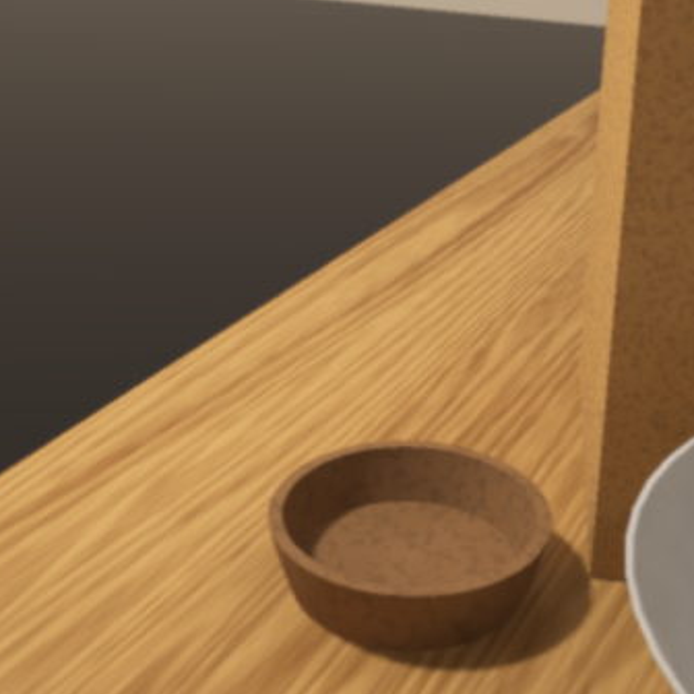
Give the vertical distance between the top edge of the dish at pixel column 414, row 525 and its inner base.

0.5 inches

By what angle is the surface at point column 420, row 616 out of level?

75 deg

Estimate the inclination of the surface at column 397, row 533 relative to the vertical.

90 deg

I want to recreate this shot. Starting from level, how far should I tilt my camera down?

25 deg

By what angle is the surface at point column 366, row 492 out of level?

73 deg

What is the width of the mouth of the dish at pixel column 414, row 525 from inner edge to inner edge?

2.2 inches

